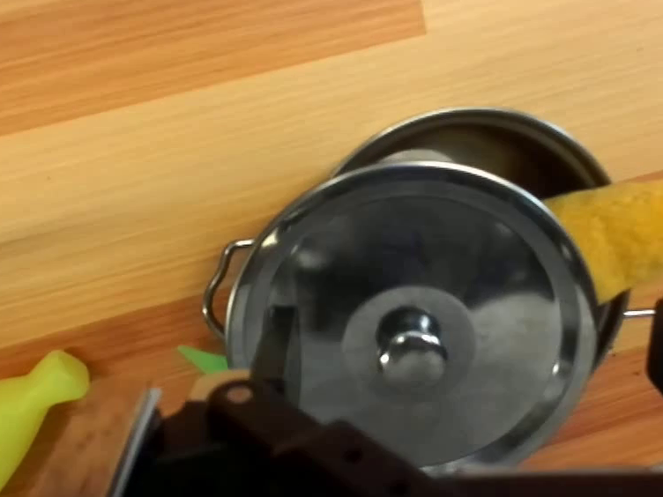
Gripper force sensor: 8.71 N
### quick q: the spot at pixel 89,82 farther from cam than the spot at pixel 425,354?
Yep.

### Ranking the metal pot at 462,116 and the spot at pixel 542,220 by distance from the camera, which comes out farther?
The metal pot at 462,116 sits farther back.

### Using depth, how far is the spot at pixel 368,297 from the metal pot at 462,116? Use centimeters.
6.8cm

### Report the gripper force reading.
8.71 N

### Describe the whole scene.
A shiny metal pot stands on a wood-grain surface, with its round lid set off-center so the pot is partly open. A yellow-orange object sticks out over the pot's rim on the right, and a bright yellow-green object lies at the lower left. Dark parts of a gripper reach in along the bottom edge.

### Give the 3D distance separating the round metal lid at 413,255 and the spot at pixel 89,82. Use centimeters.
Approximately 10.8cm.

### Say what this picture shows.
A metal pot with a shiny lid resting askew on it sits on a wooden surface, seen from above with part of a gripper in view.

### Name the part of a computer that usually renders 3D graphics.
The GPU (graphics processing unit).

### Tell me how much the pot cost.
Can't tell from the photo.

